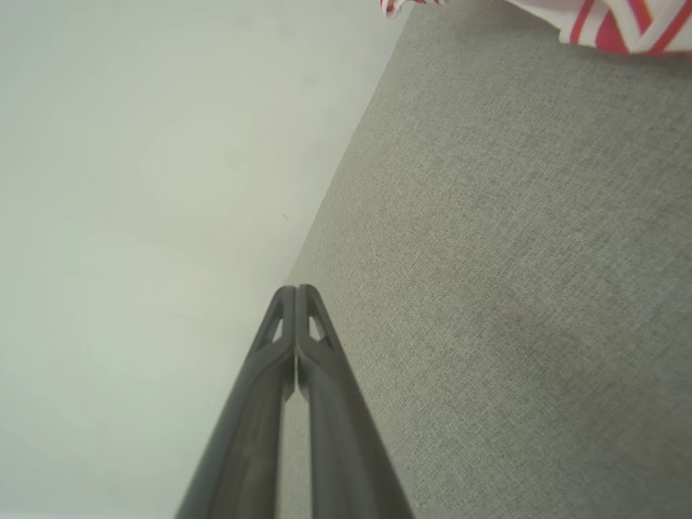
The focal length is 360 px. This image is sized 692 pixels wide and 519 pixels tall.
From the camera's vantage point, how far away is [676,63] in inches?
5.89

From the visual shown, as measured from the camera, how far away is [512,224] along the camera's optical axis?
0.640ft

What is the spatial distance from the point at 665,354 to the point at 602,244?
0.049 m

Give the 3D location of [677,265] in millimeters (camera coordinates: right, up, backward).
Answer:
(115, -2, -130)

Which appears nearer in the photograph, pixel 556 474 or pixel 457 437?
pixel 556 474

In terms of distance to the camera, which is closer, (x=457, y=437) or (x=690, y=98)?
(x=690, y=98)

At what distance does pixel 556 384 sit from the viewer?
0.493 feet

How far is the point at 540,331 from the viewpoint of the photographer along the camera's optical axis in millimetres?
164

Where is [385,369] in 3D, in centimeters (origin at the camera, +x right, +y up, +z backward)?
(2.6, -7.5, -23.9)

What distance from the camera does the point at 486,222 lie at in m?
0.207

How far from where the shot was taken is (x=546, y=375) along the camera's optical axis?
0.155m

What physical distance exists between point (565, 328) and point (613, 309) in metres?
0.019

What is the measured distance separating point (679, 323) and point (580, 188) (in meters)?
0.071

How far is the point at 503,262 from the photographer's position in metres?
0.192

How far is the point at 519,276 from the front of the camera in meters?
0.183

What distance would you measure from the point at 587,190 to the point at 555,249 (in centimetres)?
2.8

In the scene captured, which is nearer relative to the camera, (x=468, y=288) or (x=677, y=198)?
(x=677, y=198)

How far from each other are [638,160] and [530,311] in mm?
74

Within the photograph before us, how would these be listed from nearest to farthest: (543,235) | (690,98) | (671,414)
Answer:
(671,414)
(690,98)
(543,235)

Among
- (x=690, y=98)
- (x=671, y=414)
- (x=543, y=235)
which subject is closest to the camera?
(x=671, y=414)

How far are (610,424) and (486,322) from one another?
6.8 centimetres

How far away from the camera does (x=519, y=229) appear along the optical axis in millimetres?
191

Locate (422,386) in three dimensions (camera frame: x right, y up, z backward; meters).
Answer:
(0.045, -0.076, -0.211)
